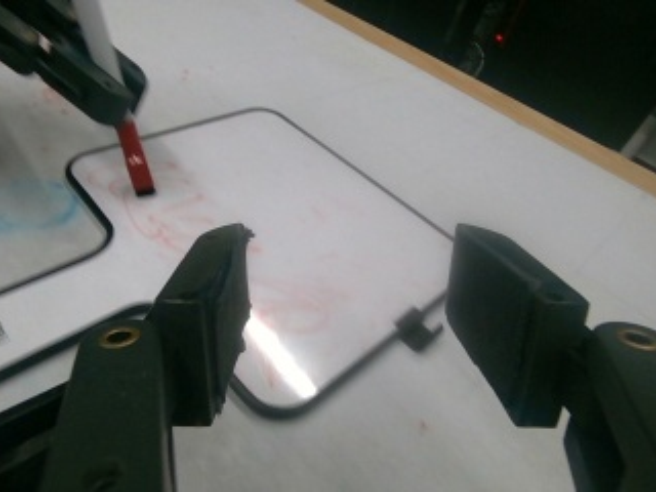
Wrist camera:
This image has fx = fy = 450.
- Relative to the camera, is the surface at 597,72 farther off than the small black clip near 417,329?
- Yes
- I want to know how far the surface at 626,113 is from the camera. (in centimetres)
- Its depth is about 146.3 centimetres.
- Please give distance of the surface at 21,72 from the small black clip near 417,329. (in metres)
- Just about 0.216 metres.
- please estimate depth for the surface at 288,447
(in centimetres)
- That's 16.9 centimetres.
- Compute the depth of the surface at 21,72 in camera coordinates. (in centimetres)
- Maybe 19.1 centimetres.
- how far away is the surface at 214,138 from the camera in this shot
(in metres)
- That's 0.301 metres.
